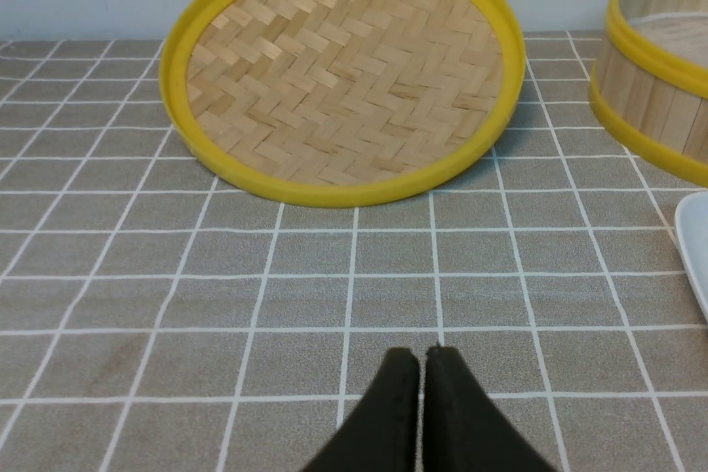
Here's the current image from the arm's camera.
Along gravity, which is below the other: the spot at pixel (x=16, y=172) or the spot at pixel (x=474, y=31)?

the spot at pixel (x=16, y=172)

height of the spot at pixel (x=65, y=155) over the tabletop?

0.0 centimeters

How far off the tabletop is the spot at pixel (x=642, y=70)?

5.7 centimeters

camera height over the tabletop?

23.2 centimeters

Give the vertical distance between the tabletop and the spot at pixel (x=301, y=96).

1.9 centimeters

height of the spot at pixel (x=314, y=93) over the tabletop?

1.9 centimeters

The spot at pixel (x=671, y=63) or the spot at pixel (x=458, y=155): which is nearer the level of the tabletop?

the spot at pixel (x=458, y=155)

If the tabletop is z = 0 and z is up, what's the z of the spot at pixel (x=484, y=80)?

3.5 centimeters

